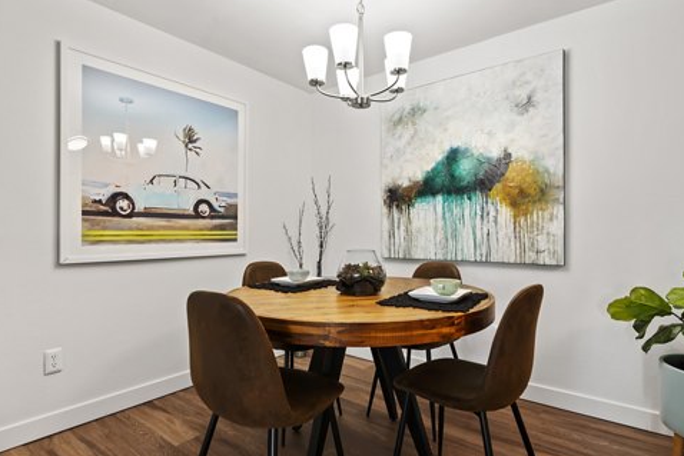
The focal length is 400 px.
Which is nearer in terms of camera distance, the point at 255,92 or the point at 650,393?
the point at 650,393

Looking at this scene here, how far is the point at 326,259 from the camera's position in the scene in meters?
3.83

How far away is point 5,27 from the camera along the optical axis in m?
2.02

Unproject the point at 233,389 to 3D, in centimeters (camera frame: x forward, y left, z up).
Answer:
(133, 36, -53)

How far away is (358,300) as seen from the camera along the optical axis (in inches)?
68.2

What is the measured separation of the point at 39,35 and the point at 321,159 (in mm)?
2247

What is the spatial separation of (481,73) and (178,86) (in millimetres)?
2120

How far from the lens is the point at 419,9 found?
2415 mm

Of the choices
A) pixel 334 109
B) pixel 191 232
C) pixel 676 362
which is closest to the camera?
pixel 676 362

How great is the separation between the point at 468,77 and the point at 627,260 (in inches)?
62.0

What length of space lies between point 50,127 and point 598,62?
10.4 ft

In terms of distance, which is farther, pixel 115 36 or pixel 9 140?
pixel 115 36

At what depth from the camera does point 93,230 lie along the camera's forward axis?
93.0 inches

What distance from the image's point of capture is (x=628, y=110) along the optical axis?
2.31 m

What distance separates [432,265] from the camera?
2609 mm

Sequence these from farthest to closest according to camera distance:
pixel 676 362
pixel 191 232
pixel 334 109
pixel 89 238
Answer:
pixel 334 109 → pixel 191 232 → pixel 89 238 → pixel 676 362

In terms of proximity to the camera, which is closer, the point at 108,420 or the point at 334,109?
the point at 108,420

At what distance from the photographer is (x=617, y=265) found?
7.75ft

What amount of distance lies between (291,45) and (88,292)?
2093 mm

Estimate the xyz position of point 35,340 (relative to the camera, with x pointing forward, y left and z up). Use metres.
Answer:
(2.14, 1.63, -0.60)

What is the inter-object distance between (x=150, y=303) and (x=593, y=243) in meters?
2.83

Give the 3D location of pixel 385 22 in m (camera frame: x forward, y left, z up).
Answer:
(2.54, -0.28, 1.30)

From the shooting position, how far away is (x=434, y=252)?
3.05m
